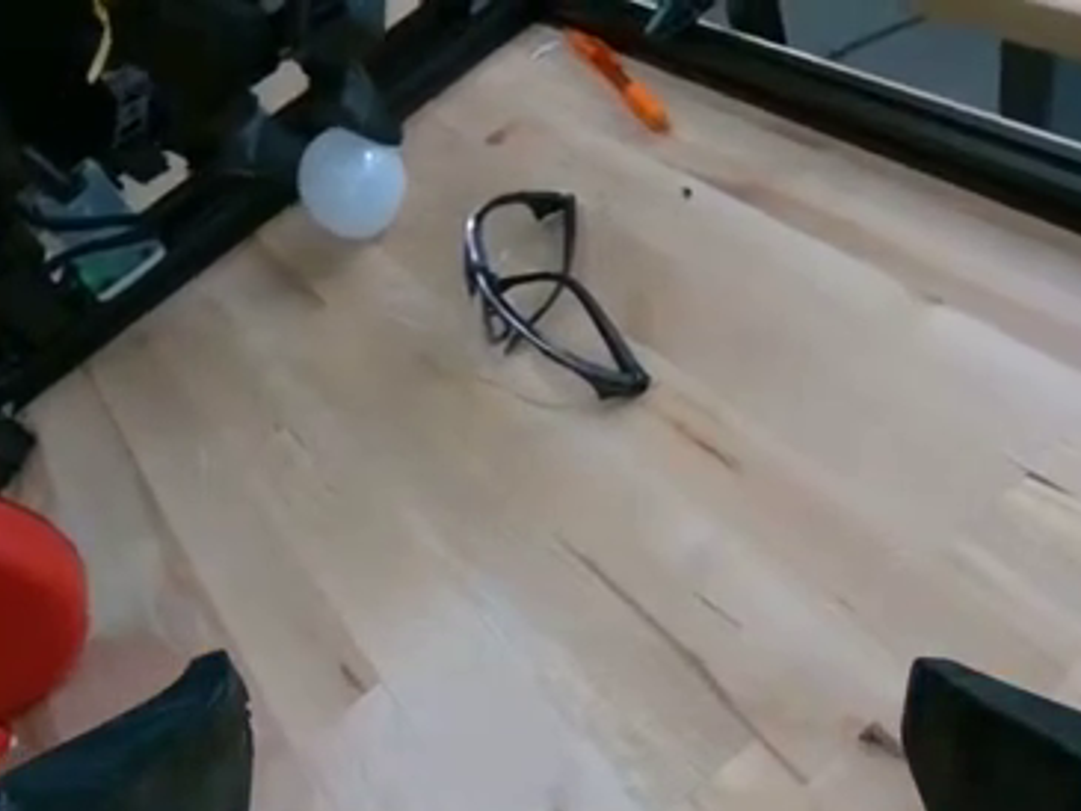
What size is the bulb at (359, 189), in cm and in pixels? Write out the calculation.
Physical size ≈ 5.5 cm
Edges: (300, 167), (397, 204)
Size in the image = √((397 − 300)² + (204 − 167)²) = 104 px
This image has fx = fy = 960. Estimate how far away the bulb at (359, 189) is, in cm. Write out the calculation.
Depth = focal length × physical size ÷ size in the image = 960 × 5.5 ÷ 104 = 50.8 cm
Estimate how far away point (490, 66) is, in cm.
59.3
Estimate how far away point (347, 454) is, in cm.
44.5
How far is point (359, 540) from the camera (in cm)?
41.2
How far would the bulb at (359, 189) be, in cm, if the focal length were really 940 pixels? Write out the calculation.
Depth = focal length × physical size ÷ size in the image = 940 × 5.5 ÷ 104 = 49.7 cm
